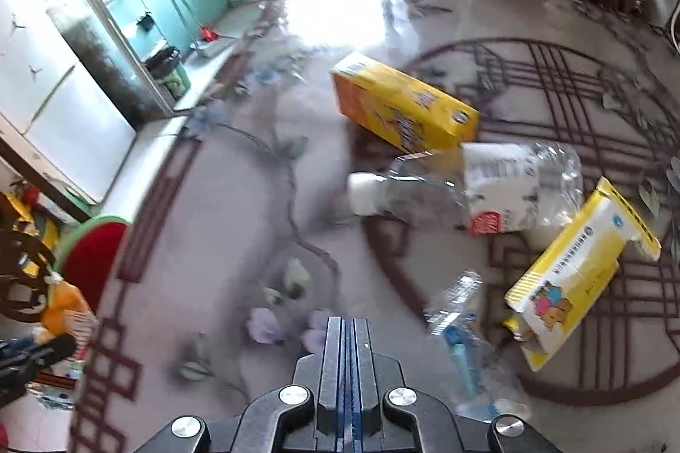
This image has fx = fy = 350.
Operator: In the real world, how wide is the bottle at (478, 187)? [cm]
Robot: About 6.1 cm, judging by the image.
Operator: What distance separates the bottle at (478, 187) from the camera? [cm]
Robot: I'd estimate 21.5 cm.
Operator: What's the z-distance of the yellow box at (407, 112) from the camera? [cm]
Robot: Somewhere near 25.2 cm.
